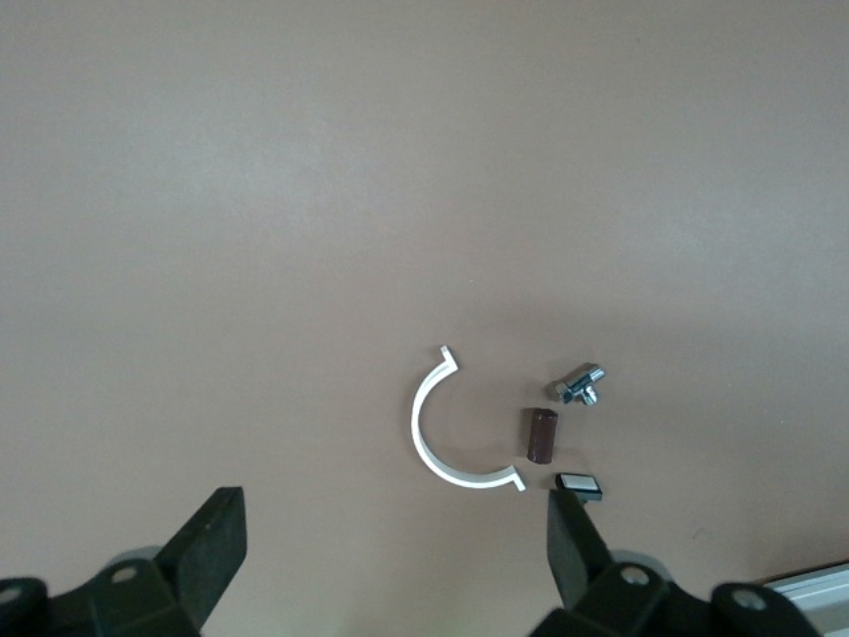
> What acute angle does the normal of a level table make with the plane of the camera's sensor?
81°
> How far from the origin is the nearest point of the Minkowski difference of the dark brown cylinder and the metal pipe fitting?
0.016 m
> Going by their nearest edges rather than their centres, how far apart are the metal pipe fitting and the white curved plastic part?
0.094 m
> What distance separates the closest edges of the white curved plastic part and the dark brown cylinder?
0.022 m
